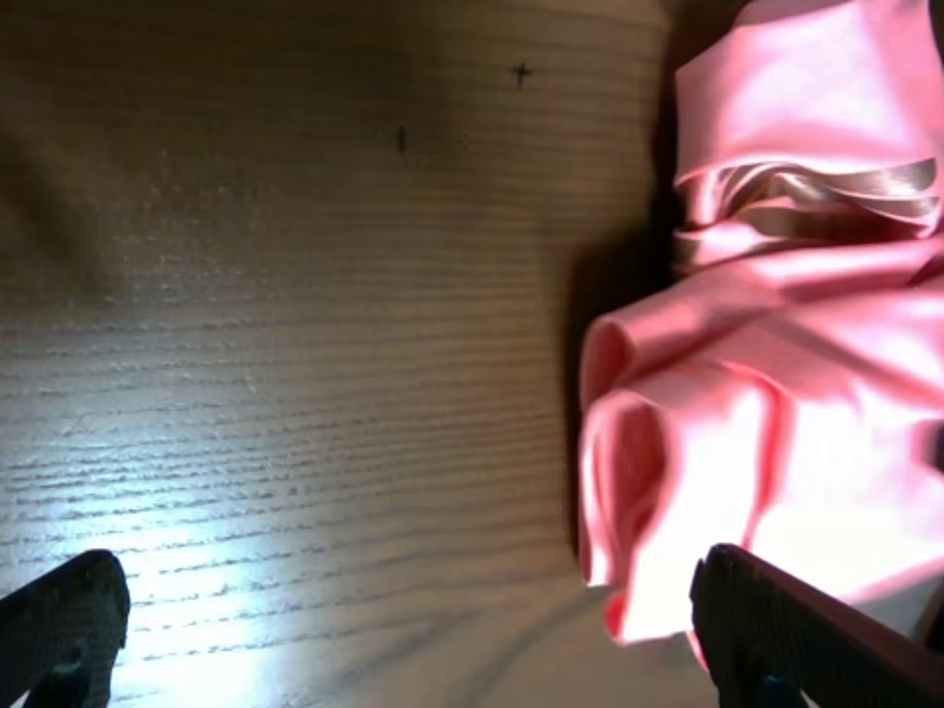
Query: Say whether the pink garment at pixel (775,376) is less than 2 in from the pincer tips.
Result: nope
